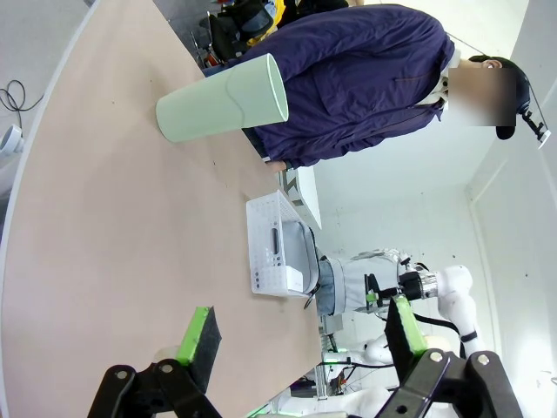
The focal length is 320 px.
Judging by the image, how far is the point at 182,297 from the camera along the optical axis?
0.376 meters

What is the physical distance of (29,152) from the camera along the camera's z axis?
0.621 feet

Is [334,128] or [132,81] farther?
[334,128]

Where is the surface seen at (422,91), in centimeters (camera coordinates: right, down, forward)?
(38.1, -32.4, 73.1)

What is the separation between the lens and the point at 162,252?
1.155 ft

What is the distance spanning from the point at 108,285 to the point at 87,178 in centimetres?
10.1

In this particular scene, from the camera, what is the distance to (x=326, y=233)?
3.772m

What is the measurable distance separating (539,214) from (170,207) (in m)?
2.876

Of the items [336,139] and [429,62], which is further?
[336,139]

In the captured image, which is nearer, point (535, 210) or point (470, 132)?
point (535, 210)

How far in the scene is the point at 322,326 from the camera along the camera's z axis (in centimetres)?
192.8

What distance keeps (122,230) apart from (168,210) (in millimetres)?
92

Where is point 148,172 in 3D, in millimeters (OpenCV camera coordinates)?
(-154, -48, 349)

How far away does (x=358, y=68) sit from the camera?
70.6 centimetres

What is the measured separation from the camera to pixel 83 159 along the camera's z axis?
0.251 m

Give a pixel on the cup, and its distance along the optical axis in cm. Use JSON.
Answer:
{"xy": [223, 100], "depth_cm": 35.2}

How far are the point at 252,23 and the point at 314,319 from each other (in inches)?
78.94

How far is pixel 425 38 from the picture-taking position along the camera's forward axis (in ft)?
2.067
